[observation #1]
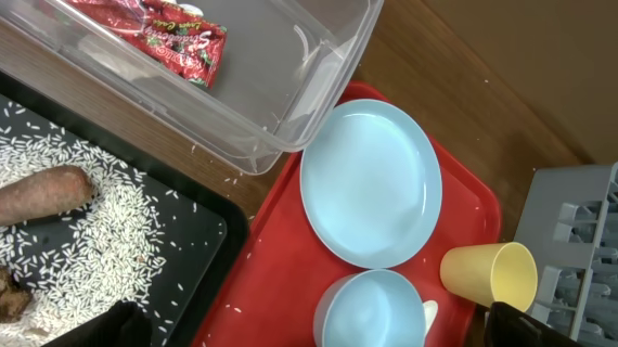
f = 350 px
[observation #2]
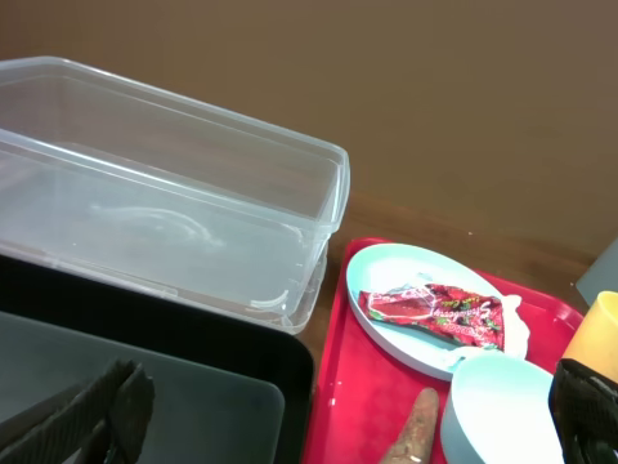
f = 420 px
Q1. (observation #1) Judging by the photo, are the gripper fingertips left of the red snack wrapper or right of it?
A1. Right

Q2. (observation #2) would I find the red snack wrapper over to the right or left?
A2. Right

